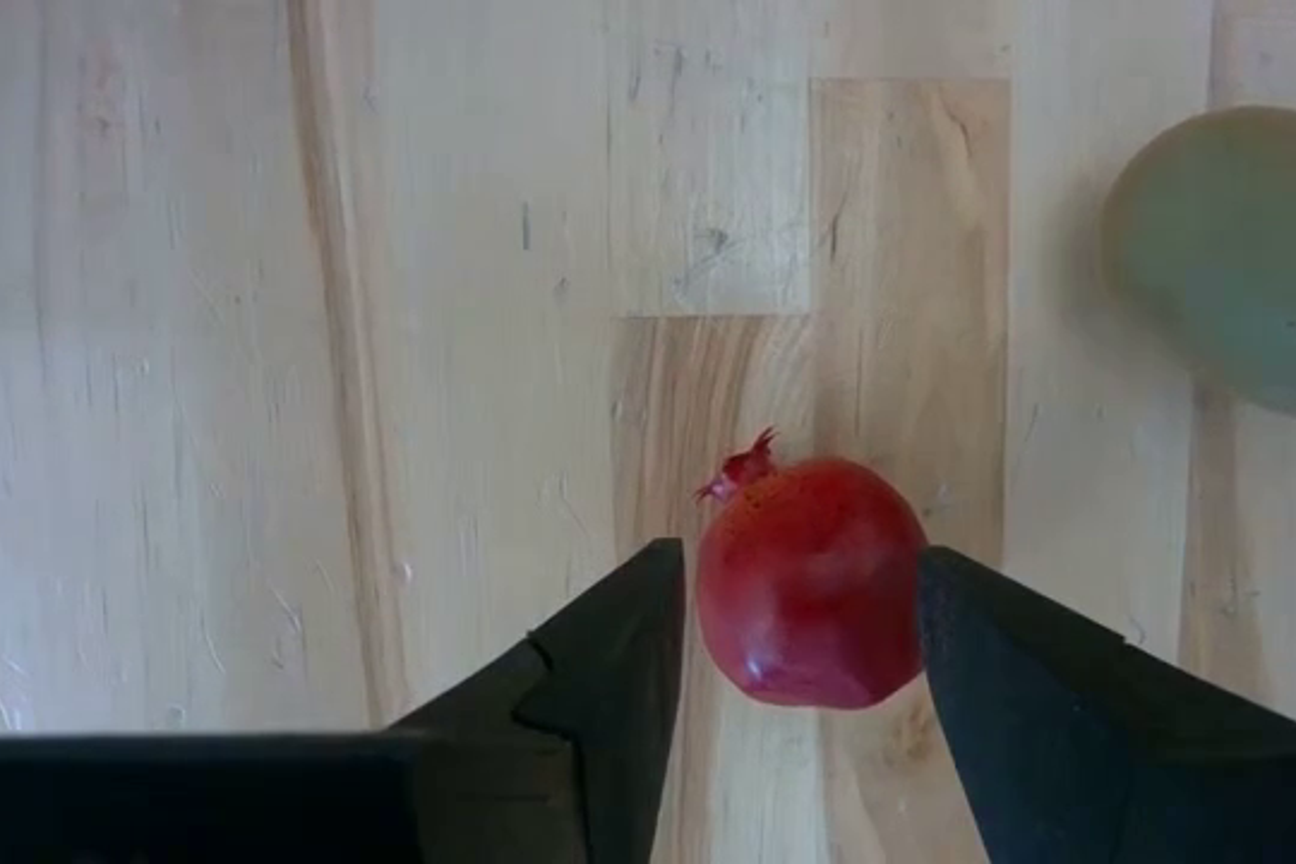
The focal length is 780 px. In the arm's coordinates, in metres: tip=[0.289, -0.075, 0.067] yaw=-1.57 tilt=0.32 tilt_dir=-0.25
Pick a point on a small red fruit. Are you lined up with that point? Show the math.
Small red fruit: at (807, 582)
Where the gripper would land: (781, 546)
Error right in the picture ≈ 0.004 m
Error up in the picture ≈ -0.006 m
Picture right, in the arm's axes = (cos(yaw), sin(yaw)) = (cos(-1.57), sin(-1.57)) = (0.001, -1.000)
Picture up, in the arm's axes = (-sin(yaw), cos(yaw)) = (1.000, 0.001)
Move = error right · picture right + error up · picture up = 0.004 · (0.001, -1.000) + (-0.006) · (1.000, 0.001) = (-0.006, -0.004) m
New position = tip + move = (0.289, -0.075) + (-0.006, -0.004) = (0.283, -0.079) m
Distance to move = √((-0.006)² + (-0.004)²) = 0.007 m
Lined up (within 0.02 m)? 0.007 < 0.02, so yes
